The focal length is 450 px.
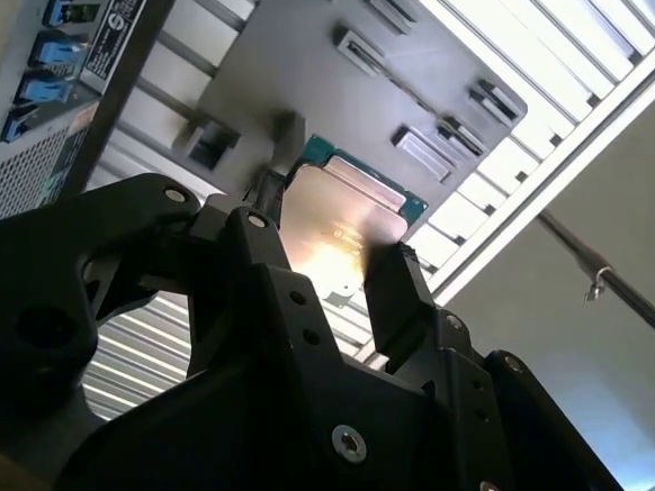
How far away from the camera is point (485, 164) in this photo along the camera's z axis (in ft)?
1.281

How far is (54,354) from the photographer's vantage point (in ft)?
0.193

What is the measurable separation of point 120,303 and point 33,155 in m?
0.221

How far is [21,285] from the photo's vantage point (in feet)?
0.212

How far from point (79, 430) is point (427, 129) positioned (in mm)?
347

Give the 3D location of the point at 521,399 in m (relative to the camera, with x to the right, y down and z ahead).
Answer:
(0.045, 0.036, 0.103)

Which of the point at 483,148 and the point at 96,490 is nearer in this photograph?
the point at 96,490

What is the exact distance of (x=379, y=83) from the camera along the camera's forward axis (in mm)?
345

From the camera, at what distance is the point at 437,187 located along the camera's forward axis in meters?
0.390

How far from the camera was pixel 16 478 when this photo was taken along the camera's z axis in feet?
0.175

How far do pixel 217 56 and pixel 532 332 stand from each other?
1564 millimetres

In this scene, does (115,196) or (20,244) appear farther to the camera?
(115,196)

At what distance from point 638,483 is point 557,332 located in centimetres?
120.2

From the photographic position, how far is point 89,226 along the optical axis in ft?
0.272

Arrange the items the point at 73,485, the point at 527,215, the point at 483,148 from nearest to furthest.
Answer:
the point at 73,485
the point at 483,148
the point at 527,215

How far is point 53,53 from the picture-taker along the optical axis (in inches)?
7.85

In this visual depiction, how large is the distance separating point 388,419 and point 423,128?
0.319 m

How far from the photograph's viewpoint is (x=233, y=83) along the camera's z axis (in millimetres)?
339

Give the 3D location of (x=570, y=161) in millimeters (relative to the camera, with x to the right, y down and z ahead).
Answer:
(214, -75, 394)

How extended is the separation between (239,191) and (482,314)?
1.330m

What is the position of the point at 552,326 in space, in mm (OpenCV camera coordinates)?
(795, 287, 1582)

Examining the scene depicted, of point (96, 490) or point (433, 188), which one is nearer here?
point (96, 490)

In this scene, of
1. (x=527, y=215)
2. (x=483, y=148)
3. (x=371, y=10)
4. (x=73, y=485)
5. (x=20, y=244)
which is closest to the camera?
(x=73, y=485)
